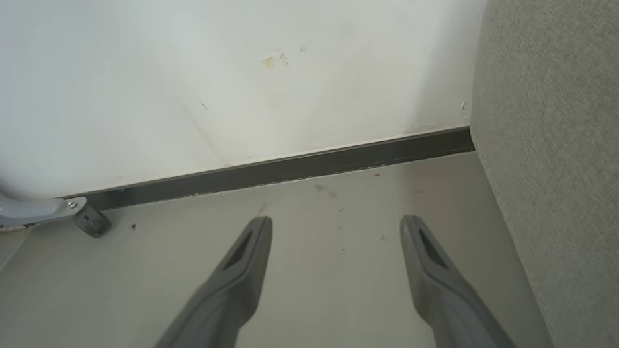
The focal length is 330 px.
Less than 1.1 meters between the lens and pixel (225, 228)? Yes
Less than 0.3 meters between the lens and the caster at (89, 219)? No
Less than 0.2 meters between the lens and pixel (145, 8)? No
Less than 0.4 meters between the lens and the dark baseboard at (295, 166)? No
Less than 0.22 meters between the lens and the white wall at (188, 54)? No
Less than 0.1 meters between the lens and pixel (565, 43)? No
